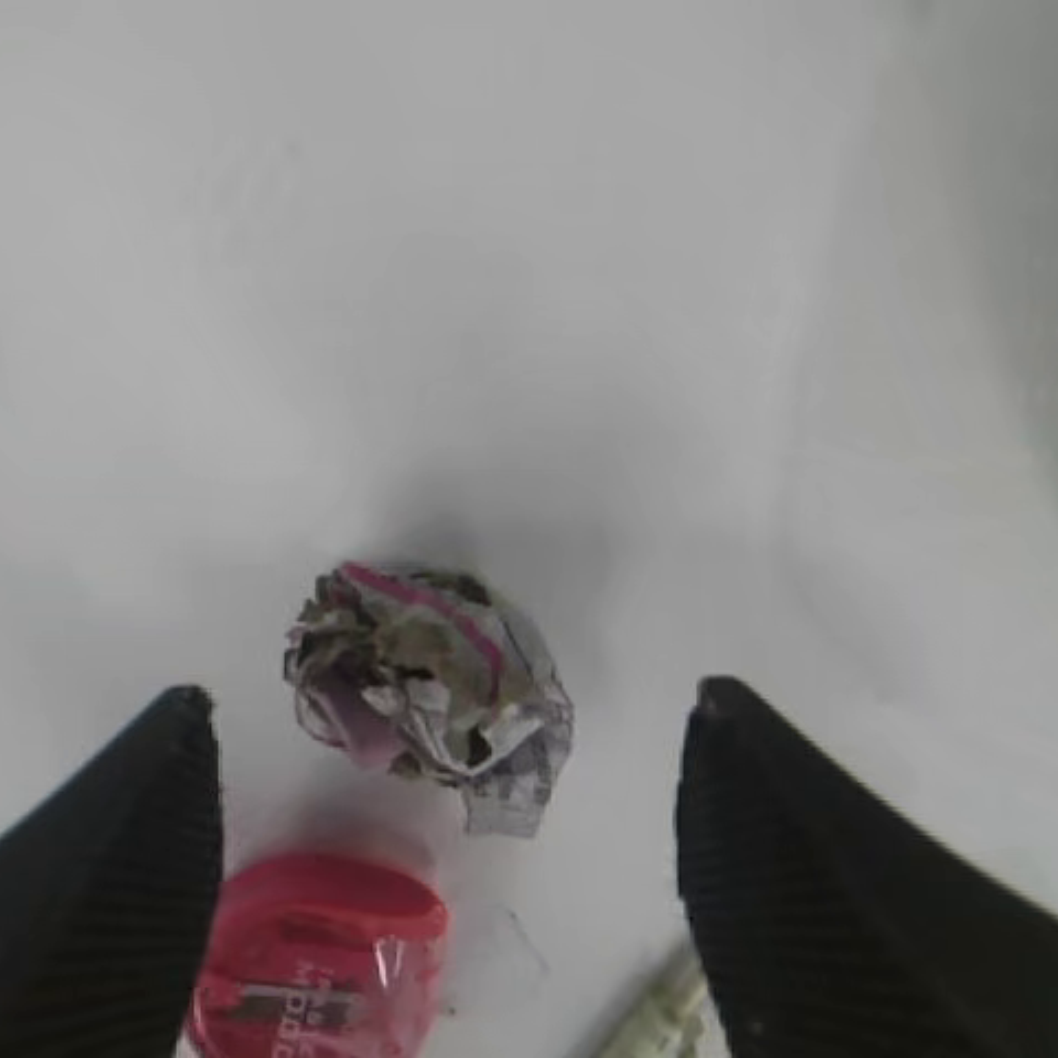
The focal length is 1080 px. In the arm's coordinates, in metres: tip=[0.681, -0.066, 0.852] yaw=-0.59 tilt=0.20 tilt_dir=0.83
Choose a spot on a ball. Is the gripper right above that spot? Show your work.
Ball: pixel (433, 695)
Where the gripper would land: (435, 621)
Gap right in the picture ~ 0.000 m
Gap up in the picture ~ -0.012 m
Picture right, in the arm's axes = (cos(yaw), sin(yaw)) = (cos(-0.59), sin(-0.59)) = (0.831, -0.556)
Picture up, in the arm's axes = (-sin(yaw), cos(yaw)) = (0.556, 0.831)
Move = gap right * picture right + gap up * picture up = 0.000 * (0.831, -0.556) + (-0.012) * (0.556, 0.831) = (-0.007, -0.010) m
New position = tip + move = (0.681, -0.066) + (-0.007, -0.010) = (0.674, -0.076) m
Distance to move = sqrt((-0.007)**2 + (-0.010)**2) = 0.012 m
Lined up (within 0.02 m)? 0.012 < 0.02, so yes
